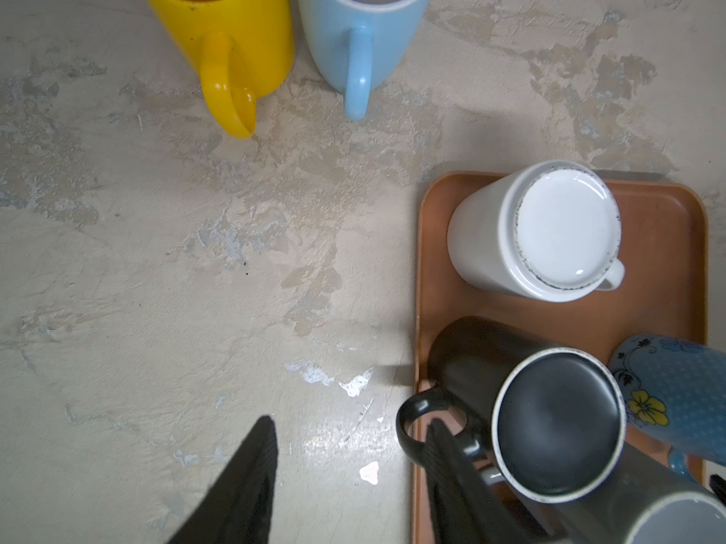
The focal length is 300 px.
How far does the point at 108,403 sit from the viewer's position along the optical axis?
23.4 cm

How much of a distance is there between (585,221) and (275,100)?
237 millimetres

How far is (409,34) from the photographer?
0.181 m

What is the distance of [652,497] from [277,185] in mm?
290

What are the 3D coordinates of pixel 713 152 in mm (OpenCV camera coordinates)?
(337, -107, 293)

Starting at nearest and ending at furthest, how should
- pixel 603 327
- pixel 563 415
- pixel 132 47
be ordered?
1. pixel 563 415
2. pixel 132 47
3. pixel 603 327

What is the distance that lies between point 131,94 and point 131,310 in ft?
0.513

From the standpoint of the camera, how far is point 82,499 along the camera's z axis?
0.234 m

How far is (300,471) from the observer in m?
0.253

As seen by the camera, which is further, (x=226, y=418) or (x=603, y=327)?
(x=603, y=327)

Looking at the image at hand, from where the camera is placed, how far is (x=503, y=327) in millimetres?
227

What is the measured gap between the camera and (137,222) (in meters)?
0.233

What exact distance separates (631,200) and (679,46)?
0.148 m

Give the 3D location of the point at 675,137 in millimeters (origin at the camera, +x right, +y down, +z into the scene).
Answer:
(296, -119, 287)

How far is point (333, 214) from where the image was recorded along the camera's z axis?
0.251m

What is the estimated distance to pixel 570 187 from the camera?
0.183m

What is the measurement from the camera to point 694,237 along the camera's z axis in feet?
0.930

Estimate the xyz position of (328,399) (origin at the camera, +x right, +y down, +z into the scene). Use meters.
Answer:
(-0.029, 0.097, 0.254)

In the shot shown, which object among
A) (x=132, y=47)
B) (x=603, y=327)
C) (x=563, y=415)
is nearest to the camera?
(x=563, y=415)

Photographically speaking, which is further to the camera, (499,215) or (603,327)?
(603,327)

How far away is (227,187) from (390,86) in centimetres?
15.6

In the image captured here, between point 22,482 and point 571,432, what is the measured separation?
0.378 meters

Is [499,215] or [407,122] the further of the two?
[407,122]
